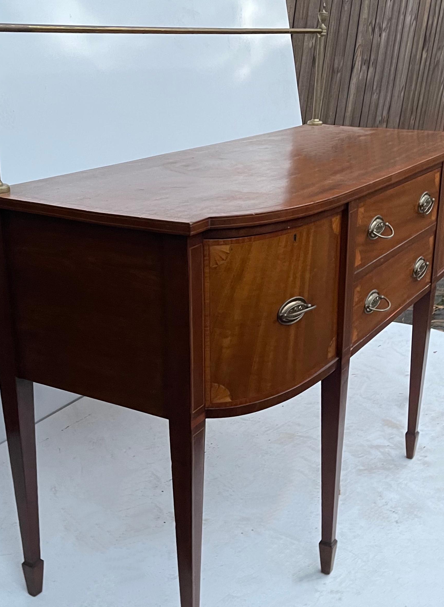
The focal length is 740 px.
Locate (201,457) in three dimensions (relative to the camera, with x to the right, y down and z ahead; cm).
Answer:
(-4, 27, 132)

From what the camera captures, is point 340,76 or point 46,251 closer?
point 46,251

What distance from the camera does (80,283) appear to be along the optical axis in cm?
129

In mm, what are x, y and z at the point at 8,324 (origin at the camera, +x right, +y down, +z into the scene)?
(-409, 40, 1408)

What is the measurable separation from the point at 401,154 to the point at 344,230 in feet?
1.48

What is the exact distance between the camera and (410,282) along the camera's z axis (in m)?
1.89

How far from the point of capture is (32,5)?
200 centimetres

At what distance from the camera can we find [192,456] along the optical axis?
4.18 ft

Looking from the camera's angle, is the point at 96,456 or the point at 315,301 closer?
the point at 315,301

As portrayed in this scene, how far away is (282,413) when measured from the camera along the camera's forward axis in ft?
7.88

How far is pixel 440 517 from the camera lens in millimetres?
1905

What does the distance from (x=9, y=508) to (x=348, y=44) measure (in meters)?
3.14

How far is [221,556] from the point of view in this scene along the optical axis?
173 centimetres

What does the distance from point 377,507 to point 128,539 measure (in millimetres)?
657

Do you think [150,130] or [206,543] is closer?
[206,543]

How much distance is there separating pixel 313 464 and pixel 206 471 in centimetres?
31

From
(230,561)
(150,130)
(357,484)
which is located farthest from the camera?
(150,130)

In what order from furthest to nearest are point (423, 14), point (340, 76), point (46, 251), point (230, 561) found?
point (423, 14), point (340, 76), point (230, 561), point (46, 251)

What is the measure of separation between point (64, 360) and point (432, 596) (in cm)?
97

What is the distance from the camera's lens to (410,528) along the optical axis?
186cm

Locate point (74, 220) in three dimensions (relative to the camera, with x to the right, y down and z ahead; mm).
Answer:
(-248, -139, 1242)

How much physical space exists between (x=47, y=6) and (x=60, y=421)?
1198 millimetres

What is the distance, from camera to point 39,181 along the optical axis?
148 cm
